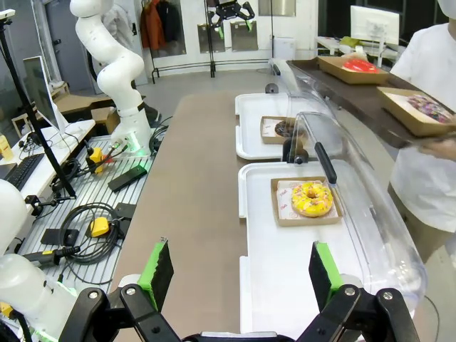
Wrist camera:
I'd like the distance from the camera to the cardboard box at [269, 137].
about 30 inches
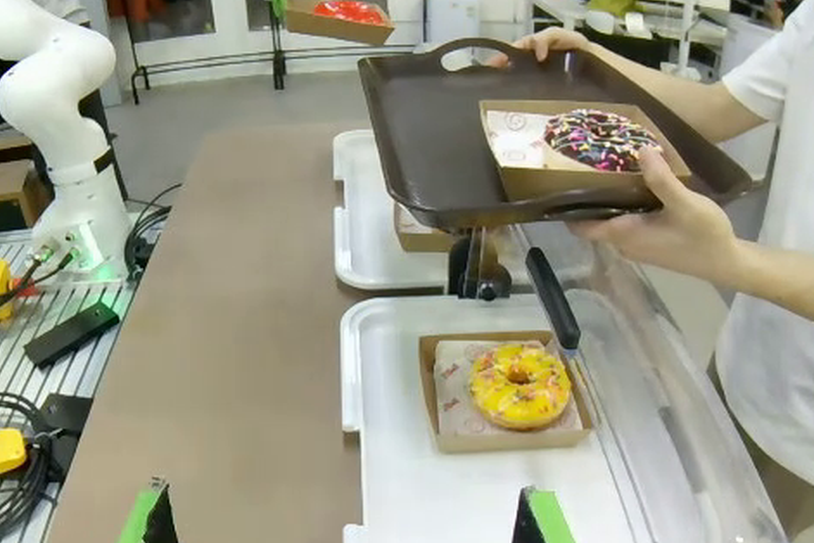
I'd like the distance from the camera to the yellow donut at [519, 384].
about 21 inches
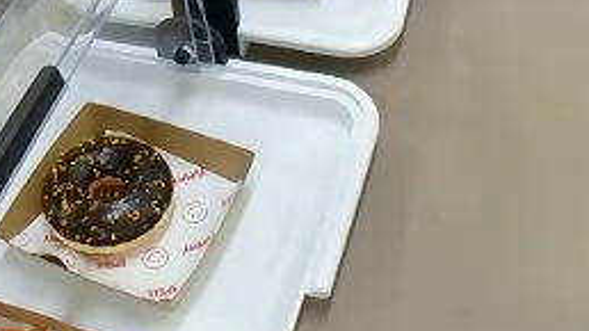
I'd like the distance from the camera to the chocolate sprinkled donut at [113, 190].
about 22 inches
